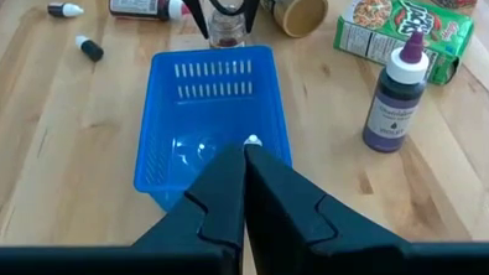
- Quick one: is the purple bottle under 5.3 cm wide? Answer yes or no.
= Yes
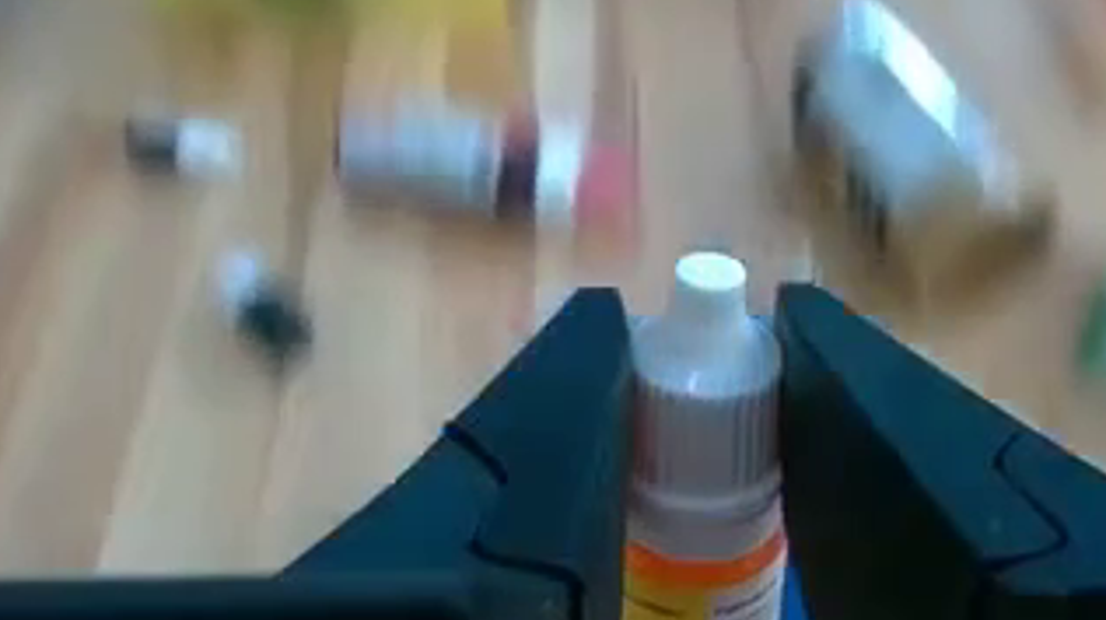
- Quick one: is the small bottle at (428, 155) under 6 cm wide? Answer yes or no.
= Yes
